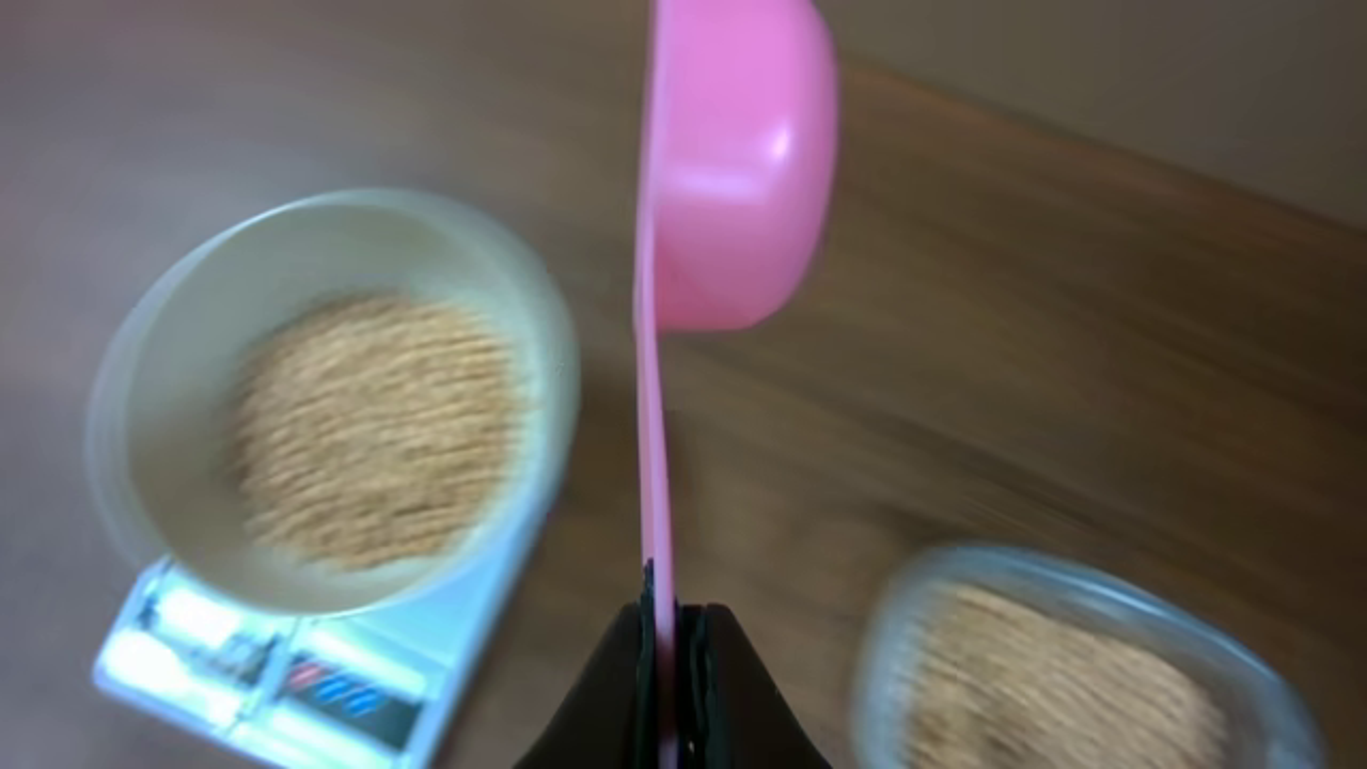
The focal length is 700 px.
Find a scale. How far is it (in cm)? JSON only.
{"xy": [325, 693], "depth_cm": 30.2}
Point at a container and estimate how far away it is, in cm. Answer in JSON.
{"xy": [1079, 597], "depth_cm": 28.1}
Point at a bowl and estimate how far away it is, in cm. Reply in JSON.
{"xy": [353, 242], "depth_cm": 30.0}
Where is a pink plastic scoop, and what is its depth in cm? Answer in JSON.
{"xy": [737, 137], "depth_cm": 10.3}
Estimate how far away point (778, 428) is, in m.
0.367
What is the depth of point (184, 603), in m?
0.310
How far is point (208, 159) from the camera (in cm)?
40.2
